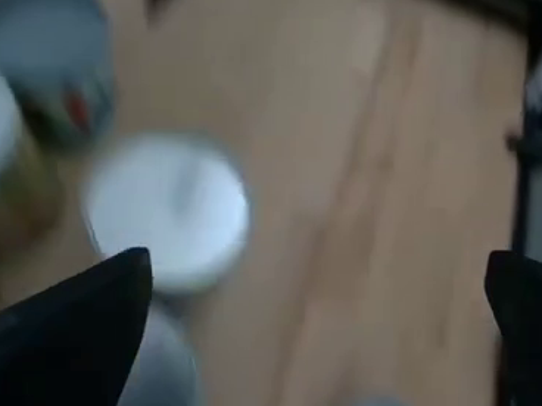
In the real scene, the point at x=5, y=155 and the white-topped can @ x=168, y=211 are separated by 6.9 cm, point to point.
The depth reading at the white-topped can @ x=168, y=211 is 20.2 cm.
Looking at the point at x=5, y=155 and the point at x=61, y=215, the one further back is the point at x=61, y=215.
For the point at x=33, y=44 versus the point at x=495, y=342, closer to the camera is the point at x=33, y=44.
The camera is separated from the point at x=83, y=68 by 26.4 cm.
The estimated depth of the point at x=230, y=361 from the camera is 41.4 cm.
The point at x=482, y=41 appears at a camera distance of 60.6 cm.
